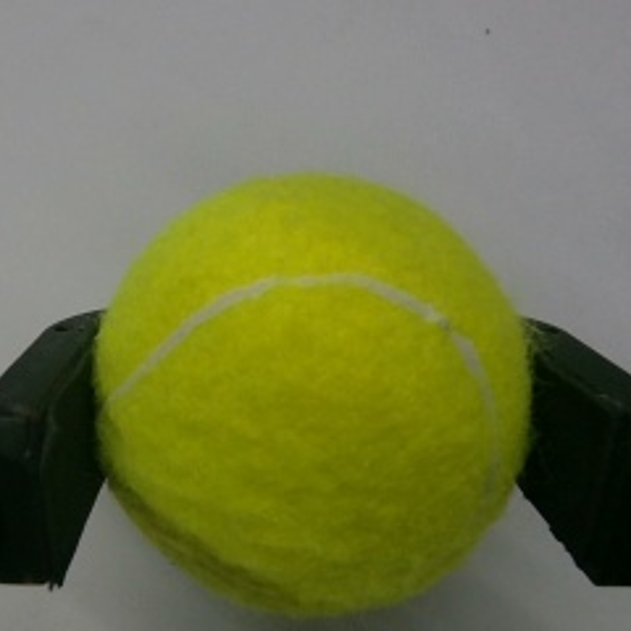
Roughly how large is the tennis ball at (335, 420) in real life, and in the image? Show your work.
Real size ≈ 4.8 cm
Opposite edges: (156, 240), (466, 551)
Apparent size = √((466 - 156)² + (551 - 240)²) = 439 px
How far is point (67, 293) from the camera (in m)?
0.160
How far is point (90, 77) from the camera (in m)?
0.194
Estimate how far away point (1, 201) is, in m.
0.174
